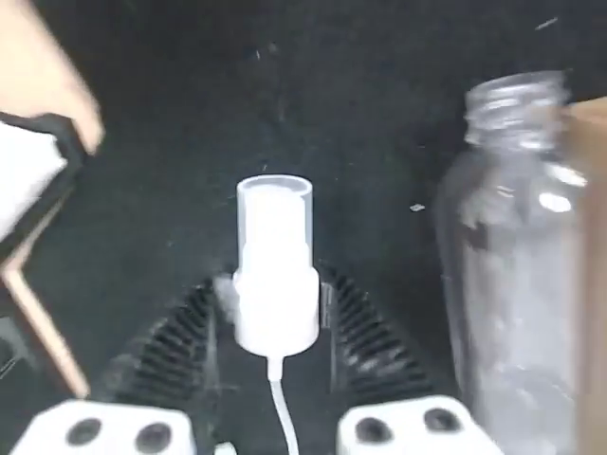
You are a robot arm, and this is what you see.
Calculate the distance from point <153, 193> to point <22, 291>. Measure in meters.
I get 0.066 meters.
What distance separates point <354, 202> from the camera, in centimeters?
I'd estimate 14.2 centimeters.
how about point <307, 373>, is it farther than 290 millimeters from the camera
no
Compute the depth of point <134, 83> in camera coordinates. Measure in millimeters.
Somewhere near 129 millimeters.
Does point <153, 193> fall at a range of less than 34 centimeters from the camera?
yes
